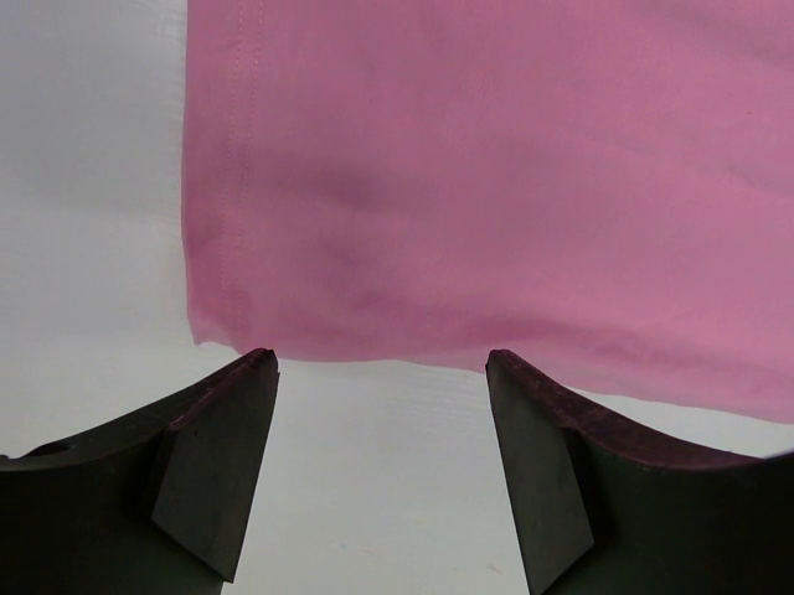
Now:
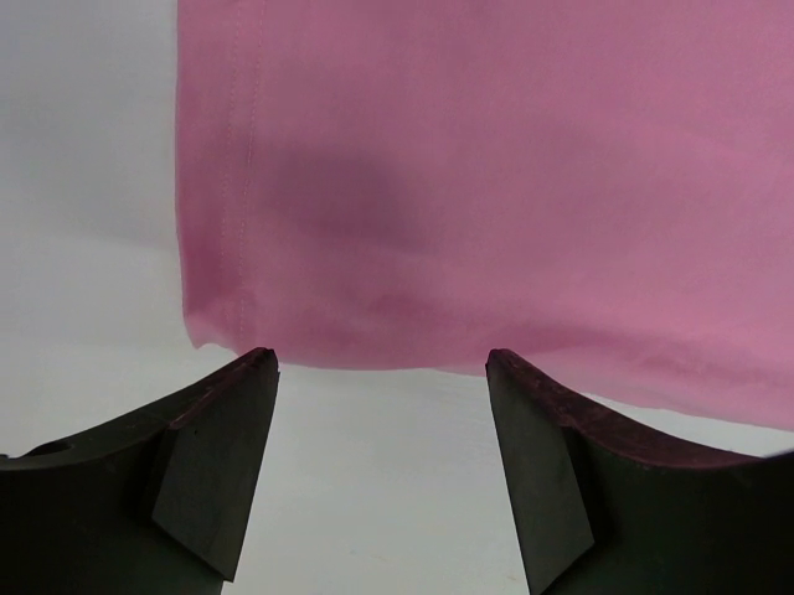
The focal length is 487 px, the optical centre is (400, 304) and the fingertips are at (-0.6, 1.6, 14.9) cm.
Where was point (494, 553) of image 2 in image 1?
[476, 544]
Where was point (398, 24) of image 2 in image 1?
[373, 56]
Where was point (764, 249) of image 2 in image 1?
[694, 248]
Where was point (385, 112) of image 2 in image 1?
[364, 129]
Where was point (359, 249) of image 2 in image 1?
[343, 251]
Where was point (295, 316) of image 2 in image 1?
[287, 313]
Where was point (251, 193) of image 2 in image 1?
[248, 201]
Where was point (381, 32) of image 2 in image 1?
[359, 63]
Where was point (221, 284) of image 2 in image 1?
[221, 284]
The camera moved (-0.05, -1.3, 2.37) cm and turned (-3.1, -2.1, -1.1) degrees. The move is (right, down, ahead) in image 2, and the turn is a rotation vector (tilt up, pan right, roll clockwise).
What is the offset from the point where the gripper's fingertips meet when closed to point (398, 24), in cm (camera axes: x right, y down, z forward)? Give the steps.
Same point in image 1: (373, 56)
Lens distortion: small
Corrected for the turn = (373, 56) rotated by (3.1, 2.1, 1.1) degrees = (395, 22)
Shift in x = 395 - 398 = -3 px, too small to triangulate
Depth by eye ≈ 13.7 cm
Right of the camera = (x - centre x) × depth / focal length = (398 - 400) × 13.7 / 487 = -0.1 cm
Down from the camera = (y - centre y) × depth / focal length = (24 - 304) × 13.7 / 487 = -7.9 cm
From the fingertips = (right, down, depth) - fingertips = (-0.1, -7.9, 13.7) - (-0.6, 1.6, 14.9) = (0.5, -9.5, -1.2) cm
Between the fingers? no
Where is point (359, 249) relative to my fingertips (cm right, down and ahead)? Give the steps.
Same point in image 1: (343, 251)
Lens distortion: small
Corrected for the turn = (343, 251) rotated by (3.1, 2.1, 1.1) degrees = (362, 223)
Shift in y = 223 - 249 = -26 px
Pixels from centre = 223 - 304 = -81 px
Depth = (focal length × move down - pixels from centre × move ahead) / shift = (487 × (-1.3) - (-81) × 2.37) / (-26) = (-633.1 - (-191.97)) / (-26) = -441.13 / (-26) = 17.0 cm
Right of the camera = (x - centre x) × depth / focal length = (359 - 400) × 17.0 / 487 = -1.4 cm
Down from the camera = (y - centre y) × depth / focal length = (249 - 304) × 17.0 / 487 = -1.9 cm
From the fingertips = (right, down, depth) - fingertips = (-1.4, -1.9, 17.0) - (-0.6, 1.6, 14.9) = (-0.8, -3.5, 2.1) cm
Between the fingers? no
